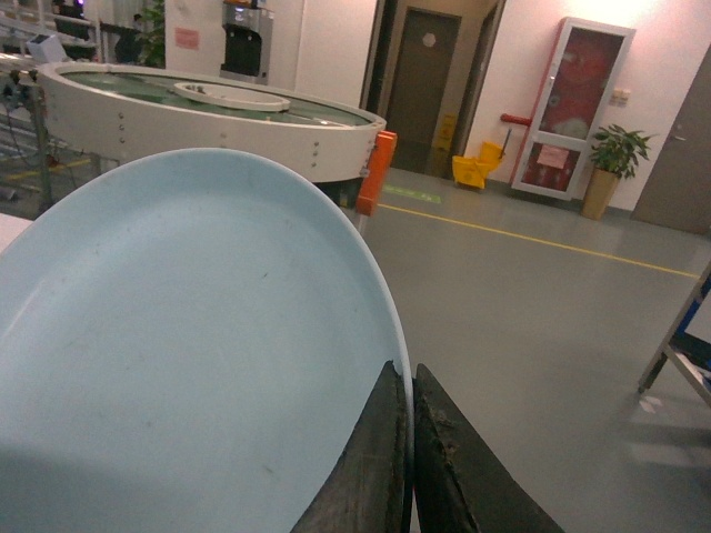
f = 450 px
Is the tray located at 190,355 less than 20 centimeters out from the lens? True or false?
True
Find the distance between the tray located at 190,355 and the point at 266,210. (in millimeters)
51 millimeters
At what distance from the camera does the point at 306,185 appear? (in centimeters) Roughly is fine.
13 centimeters
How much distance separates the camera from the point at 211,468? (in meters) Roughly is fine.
0.12 meters
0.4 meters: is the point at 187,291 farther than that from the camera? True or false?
False
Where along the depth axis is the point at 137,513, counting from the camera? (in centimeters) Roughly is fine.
12 centimeters
